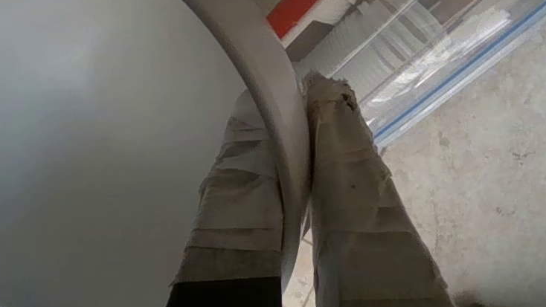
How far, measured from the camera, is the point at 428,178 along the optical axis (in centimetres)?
66.9

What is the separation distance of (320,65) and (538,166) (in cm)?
38.1

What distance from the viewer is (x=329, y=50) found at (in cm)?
36.6

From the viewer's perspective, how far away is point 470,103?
0.61m

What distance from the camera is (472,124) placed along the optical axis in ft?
2.02

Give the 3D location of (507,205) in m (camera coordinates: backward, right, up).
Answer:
(-0.642, 0.306, -0.067)

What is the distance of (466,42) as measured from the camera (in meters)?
0.32

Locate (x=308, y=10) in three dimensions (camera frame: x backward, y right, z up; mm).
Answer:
(-158, 12, 48)

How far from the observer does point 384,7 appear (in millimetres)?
334

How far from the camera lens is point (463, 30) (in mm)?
314

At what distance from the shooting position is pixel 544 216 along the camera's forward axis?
0.63 m

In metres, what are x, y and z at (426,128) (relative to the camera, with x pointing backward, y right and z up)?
(-0.644, 0.204, 0.034)

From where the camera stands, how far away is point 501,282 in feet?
2.26
